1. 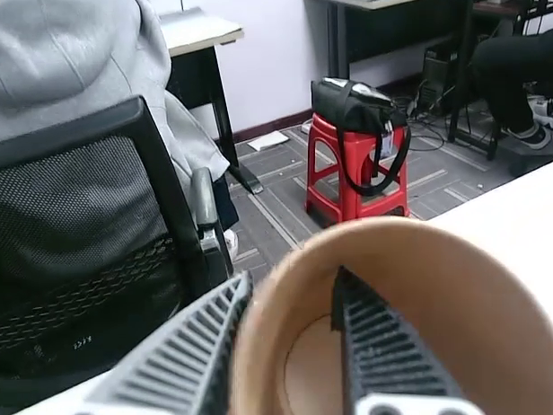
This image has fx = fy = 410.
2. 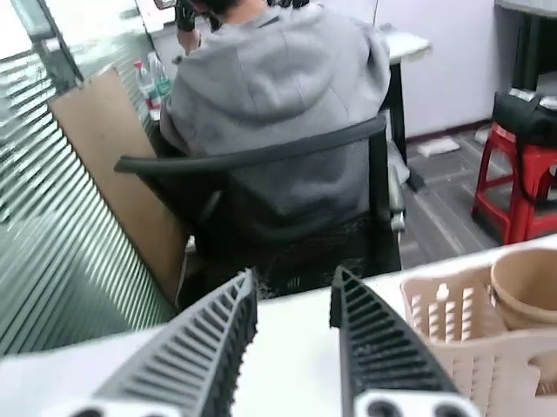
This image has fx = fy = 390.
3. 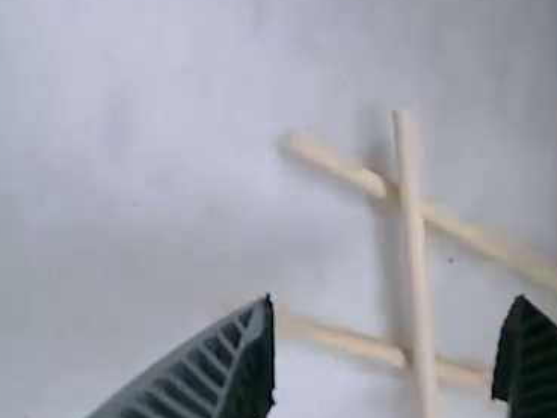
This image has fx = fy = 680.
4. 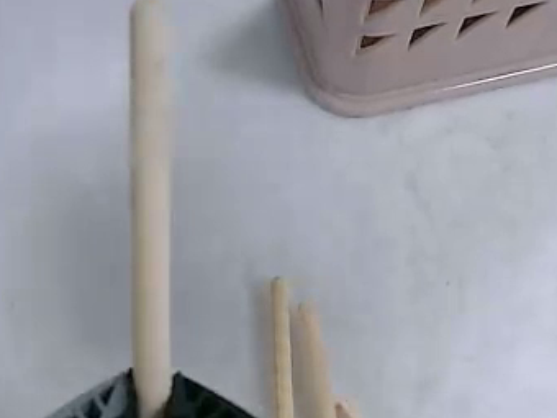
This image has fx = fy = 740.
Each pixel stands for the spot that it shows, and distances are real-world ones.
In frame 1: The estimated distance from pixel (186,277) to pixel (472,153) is 5.3 feet.
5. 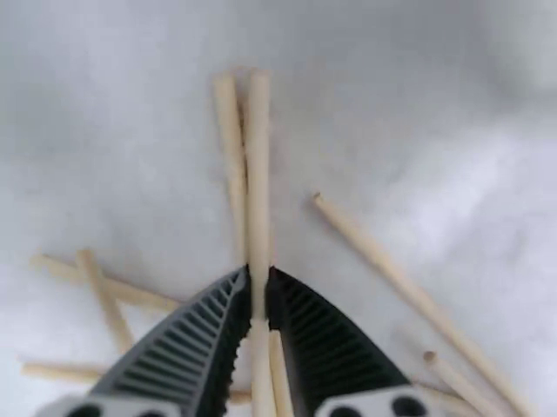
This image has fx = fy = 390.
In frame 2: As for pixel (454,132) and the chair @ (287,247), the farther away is pixel (454,132).
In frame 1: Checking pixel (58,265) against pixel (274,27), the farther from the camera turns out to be pixel (274,27).
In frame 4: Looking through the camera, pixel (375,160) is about 0.7 feet away.
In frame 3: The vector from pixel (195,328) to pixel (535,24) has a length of 0.4 feet.
